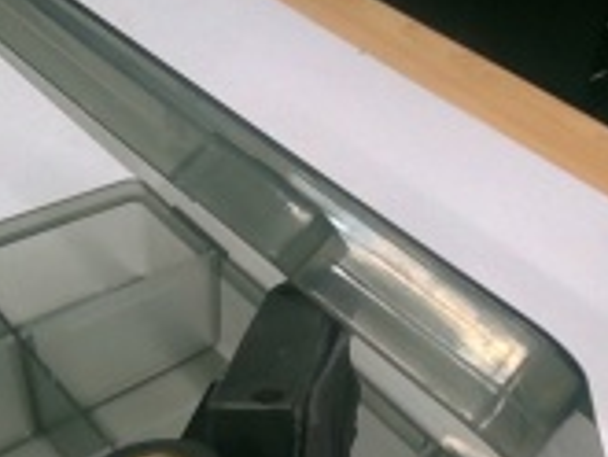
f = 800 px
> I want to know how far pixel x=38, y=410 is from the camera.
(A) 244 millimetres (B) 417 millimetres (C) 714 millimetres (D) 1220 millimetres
(A)
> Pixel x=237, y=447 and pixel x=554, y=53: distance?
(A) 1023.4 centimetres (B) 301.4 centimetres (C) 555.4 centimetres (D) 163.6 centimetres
(D)
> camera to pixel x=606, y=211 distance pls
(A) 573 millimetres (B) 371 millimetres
(B)
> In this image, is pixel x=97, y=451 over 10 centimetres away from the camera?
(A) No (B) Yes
(B)
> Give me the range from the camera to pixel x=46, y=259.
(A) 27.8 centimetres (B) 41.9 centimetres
(A)
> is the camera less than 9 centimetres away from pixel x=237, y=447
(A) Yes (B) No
(A)
